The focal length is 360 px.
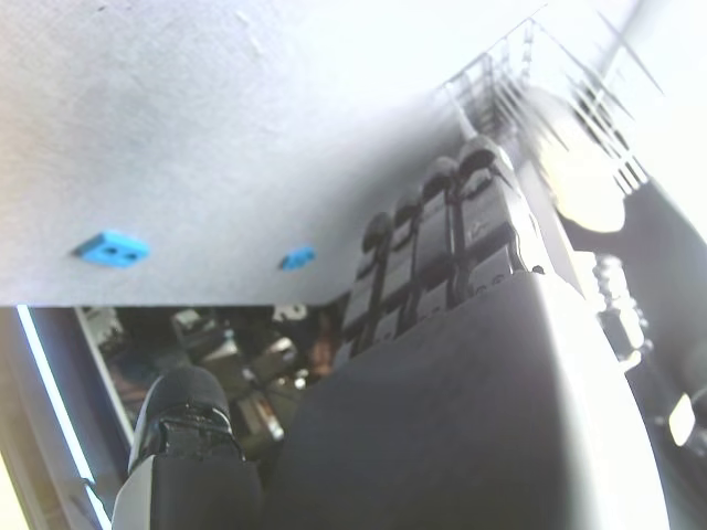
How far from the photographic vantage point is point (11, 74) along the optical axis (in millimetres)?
141

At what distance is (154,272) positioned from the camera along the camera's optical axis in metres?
0.34

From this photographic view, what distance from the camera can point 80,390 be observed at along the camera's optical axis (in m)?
0.48

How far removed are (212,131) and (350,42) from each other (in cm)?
10.1

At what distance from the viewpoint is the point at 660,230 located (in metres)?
0.53

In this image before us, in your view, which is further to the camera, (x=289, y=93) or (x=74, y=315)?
(x=74, y=315)

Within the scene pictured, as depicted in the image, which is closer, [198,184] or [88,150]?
[88,150]

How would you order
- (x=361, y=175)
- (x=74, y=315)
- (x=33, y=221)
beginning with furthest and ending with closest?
1. (x=74, y=315)
2. (x=361, y=175)
3. (x=33, y=221)

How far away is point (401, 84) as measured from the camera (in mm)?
283

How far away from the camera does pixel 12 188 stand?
7.29 inches

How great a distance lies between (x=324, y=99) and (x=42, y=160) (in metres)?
0.17

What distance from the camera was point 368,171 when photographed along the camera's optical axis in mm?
385

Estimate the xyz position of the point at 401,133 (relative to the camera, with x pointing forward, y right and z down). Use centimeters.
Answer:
(35.0, 2.2, -14.3)

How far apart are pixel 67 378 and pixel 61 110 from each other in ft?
1.49

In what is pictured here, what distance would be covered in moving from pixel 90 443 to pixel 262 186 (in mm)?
416

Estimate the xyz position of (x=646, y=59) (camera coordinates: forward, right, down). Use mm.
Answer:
(402, 303, -252)

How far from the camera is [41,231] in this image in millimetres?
222

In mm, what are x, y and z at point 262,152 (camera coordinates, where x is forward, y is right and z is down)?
(269, -86, -95)

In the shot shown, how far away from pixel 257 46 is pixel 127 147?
9.2cm

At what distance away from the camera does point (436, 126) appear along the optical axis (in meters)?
0.38

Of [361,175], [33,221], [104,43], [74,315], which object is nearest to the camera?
[104,43]

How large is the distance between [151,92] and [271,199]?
15.4 centimetres
